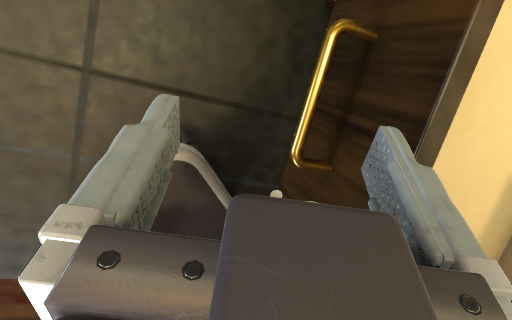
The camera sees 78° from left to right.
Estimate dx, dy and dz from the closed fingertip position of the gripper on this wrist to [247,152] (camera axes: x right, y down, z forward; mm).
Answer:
(-44, -17, 1107)

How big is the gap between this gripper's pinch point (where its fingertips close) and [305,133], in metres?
0.119

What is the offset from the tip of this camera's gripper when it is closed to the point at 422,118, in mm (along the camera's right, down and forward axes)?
(99, -15, 49)

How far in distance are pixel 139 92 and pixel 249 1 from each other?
0.489m

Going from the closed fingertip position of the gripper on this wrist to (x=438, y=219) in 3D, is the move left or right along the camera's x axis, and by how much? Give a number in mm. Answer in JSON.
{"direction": "right", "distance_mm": 50}

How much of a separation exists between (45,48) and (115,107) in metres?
0.255

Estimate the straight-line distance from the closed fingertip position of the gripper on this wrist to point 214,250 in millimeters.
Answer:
94

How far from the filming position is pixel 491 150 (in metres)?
0.448

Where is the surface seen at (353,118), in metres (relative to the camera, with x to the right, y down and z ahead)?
(0.084, -0.036, 0.274)

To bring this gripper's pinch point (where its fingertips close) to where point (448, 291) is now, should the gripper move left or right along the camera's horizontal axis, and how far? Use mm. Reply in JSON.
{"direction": "right", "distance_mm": 34}

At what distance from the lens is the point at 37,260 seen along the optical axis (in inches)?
2.95

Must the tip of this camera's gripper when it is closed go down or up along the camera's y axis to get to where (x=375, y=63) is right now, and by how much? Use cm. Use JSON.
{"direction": "up", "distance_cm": 6.6}

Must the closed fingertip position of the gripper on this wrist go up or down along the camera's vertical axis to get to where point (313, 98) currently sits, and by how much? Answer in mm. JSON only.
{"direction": "up", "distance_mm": 39}

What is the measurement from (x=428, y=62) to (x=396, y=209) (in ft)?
0.438

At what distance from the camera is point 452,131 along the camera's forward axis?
0.416 metres

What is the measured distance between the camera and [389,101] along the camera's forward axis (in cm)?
23.7

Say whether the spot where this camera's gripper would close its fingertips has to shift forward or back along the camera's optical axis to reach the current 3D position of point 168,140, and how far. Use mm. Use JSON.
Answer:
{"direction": "back", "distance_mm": 22}

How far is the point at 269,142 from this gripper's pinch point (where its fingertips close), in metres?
1.123

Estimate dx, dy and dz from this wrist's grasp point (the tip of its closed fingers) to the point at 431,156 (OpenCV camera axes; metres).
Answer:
(0.107, 0.010, 0.053)

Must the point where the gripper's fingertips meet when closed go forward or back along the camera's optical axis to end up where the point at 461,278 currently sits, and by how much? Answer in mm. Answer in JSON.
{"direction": "back", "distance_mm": 83}
